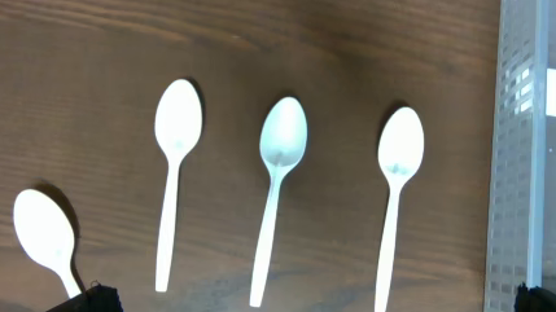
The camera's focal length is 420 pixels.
1. The white plastic spoon @ 42,223 would vanish from the frame earliest under a pan in which direction, right or left?
Right
2. If the white plastic spoon @ 42,223 and the white plastic utensil @ 283,139 were accidentally swapped, on which side of the white plastic spoon @ 42,223 would the white plastic utensil @ 283,139 then be, left or right?
Left
